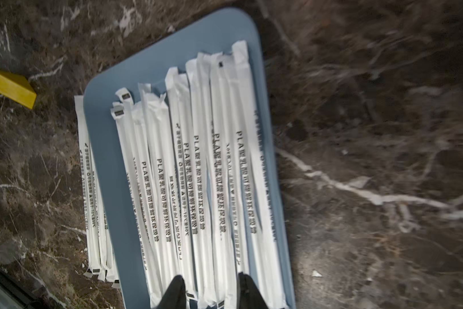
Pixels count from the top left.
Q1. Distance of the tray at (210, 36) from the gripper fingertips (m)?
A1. roughly 0.168 m

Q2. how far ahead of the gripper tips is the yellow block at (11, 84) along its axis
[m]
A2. Close to 0.254 m.

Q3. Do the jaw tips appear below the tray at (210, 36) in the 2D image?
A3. Yes.

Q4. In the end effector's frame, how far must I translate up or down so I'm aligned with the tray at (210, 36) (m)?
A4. It's 0.111 m up.

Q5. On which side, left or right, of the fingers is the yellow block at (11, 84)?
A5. For the yellow block at (11, 84), it's left.

